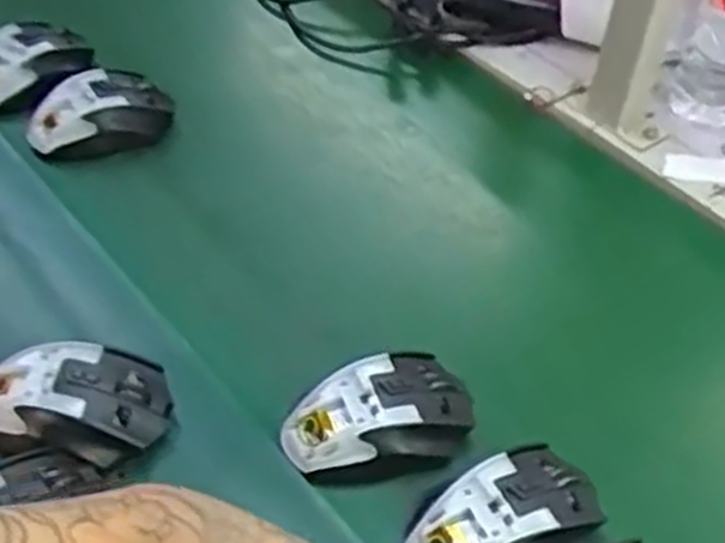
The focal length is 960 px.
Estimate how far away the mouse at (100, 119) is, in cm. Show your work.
Opposite edges: (26, 136), (174, 102)
Real size: about 12.7 cm
Size in pixels = sqrt((174 - 26)^2 + (136 - 102)^2) = 152 px
Depth = focal length * real size / size in pixels = 960 * 12.7 / 152 = 80.2 cm
